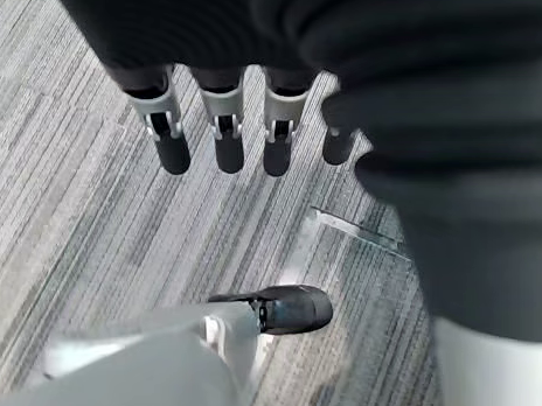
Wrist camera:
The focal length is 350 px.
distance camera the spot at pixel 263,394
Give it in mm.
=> 527 millimeters.
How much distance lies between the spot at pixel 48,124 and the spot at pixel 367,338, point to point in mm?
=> Approximately 651 millimeters.
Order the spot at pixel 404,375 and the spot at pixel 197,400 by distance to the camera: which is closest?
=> That's the spot at pixel 197,400.
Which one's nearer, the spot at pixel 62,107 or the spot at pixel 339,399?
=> The spot at pixel 339,399 is nearer the lens.
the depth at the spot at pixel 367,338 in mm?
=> Approximately 548 millimeters.
